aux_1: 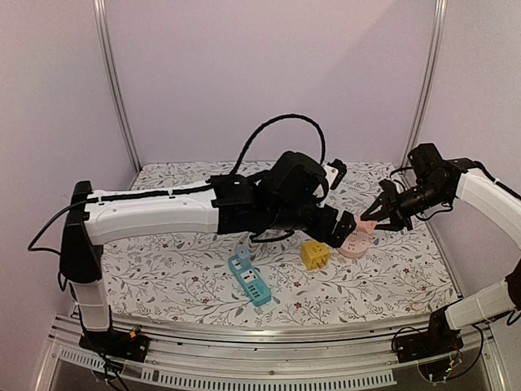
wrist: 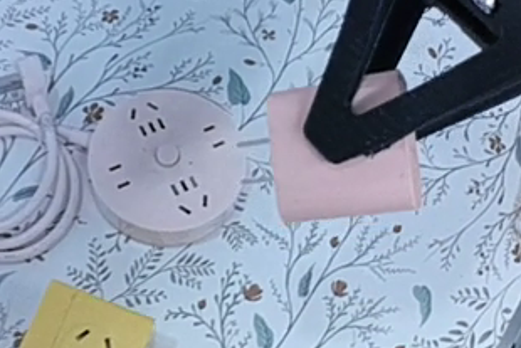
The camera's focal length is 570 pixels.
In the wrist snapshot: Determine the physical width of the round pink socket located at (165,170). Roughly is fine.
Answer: 95 millimeters
